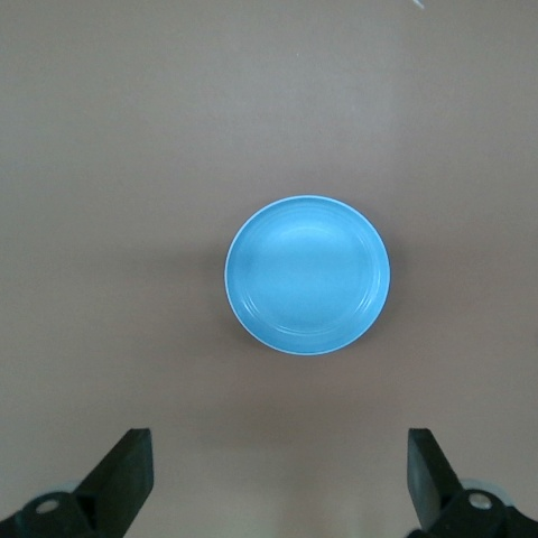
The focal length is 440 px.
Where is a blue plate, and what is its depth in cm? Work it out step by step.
Position in the image: (306, 263)
Endpoints: (225, 275), (389, 275)
Apparent size = 389 - 225 = 164 px
Physical size ≈ 19.6 cm
Depth = focal length · physical size / apparent size = 440 · 19.6 / 164 = 52.6 cm
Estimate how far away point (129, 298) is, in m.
0.545
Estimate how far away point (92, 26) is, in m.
0.473
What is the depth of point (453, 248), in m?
0.546
